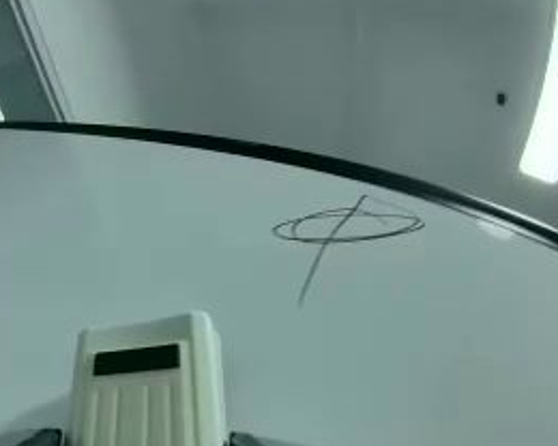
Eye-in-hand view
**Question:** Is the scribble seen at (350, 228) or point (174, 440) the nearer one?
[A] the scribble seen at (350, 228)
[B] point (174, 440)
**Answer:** B

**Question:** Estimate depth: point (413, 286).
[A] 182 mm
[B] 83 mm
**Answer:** A

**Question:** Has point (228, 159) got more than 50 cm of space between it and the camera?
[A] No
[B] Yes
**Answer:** A

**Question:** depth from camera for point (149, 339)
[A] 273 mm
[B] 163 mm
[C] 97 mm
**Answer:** C

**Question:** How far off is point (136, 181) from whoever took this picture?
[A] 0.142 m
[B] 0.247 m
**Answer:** B

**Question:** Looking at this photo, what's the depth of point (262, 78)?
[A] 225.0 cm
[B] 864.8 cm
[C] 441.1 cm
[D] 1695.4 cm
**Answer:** A

